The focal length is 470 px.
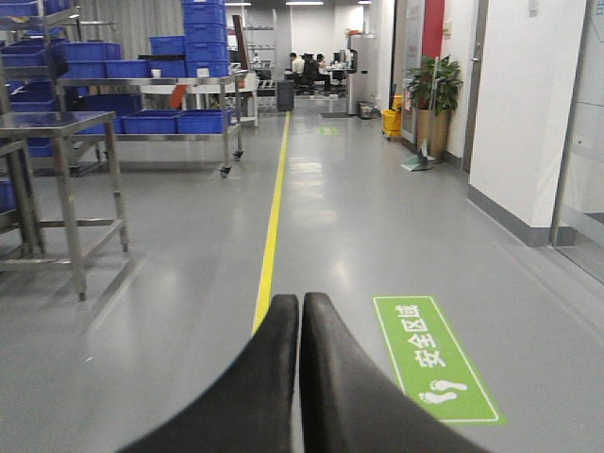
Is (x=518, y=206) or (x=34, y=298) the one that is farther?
(x=518, y=206)

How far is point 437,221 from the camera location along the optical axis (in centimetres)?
306.1

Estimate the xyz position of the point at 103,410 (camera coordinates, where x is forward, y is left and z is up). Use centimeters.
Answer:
(144.9, 61.1, -61.3)

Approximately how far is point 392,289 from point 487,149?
4.927 feet

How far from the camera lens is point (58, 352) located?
173.5 centimetres

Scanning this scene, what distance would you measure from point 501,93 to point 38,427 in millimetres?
2886

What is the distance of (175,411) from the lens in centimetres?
143.5

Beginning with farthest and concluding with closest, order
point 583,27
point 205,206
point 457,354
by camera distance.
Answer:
1. point 205,206
2. point 583,27
3. point 457,354

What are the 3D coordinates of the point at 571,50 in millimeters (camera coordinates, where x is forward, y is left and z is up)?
(2306, -1318, 788)

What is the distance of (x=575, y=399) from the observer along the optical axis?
146.9 centimetres

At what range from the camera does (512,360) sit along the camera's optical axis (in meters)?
1.665

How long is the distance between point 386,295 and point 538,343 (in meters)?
0.623

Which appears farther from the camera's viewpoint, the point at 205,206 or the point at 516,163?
the point at 205,206

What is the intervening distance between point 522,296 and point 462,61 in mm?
2886

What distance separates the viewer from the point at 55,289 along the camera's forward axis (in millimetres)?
2217

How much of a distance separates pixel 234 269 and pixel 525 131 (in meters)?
1.806

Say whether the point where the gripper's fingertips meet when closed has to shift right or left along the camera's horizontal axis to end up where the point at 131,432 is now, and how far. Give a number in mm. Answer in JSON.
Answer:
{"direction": "left", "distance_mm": 491}

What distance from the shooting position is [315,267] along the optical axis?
241.2 centimetres

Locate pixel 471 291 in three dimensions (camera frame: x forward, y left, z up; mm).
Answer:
(2154, -777, -368)

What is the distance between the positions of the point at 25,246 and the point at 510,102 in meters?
2.912

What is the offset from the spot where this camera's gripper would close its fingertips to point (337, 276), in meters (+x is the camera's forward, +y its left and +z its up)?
(2.184, -0.175, -0.296)

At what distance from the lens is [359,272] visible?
2.348 meters

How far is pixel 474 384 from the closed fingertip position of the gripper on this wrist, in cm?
162.1

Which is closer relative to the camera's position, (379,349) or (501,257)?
(379,349)

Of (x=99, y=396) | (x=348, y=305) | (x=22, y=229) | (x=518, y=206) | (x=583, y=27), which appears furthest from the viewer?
(x=518, y=206)

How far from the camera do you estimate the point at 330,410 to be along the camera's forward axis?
0.069m

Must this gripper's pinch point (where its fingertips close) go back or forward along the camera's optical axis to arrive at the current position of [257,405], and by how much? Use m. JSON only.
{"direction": "back", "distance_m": 0.051}
